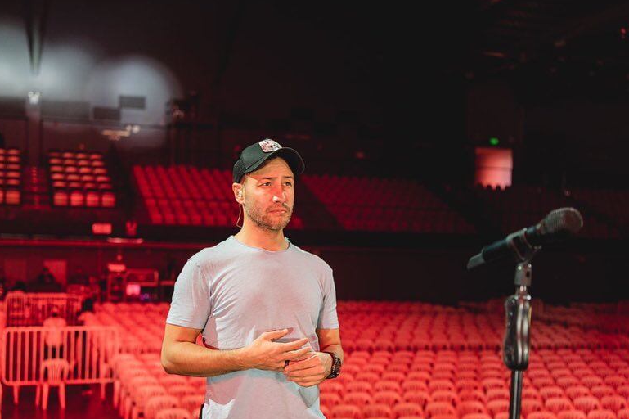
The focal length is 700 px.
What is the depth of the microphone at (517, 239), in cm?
183.0
